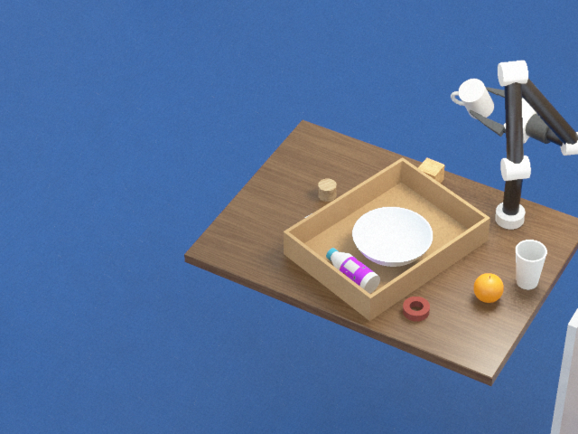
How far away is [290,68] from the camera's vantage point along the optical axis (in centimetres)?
559.6

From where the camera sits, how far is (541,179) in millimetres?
5163

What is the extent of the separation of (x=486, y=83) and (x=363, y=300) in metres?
1.979

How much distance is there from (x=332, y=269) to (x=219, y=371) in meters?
0.924

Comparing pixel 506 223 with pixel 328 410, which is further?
pixel 328 410

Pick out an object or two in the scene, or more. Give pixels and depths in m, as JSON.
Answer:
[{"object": "cylinder", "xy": [327, 190], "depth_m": 4.022}, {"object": "mug", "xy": [474, 98], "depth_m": 4.114}]

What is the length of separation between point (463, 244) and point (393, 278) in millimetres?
189

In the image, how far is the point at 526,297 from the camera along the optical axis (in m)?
3.795

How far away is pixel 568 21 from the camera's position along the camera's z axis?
5782 mm

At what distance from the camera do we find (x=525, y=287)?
12.507 ft

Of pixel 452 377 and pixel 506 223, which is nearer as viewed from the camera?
pixel 506 223

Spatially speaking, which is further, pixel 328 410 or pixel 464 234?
pixel 328 410

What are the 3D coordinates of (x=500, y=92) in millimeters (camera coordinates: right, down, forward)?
(543, -318, 4140)

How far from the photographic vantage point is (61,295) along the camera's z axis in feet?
15.766

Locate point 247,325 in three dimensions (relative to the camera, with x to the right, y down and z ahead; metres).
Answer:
(-0.120, 0.317, 4.708)

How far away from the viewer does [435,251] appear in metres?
3.804

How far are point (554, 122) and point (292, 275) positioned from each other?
0.735 meters

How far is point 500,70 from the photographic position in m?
3.784
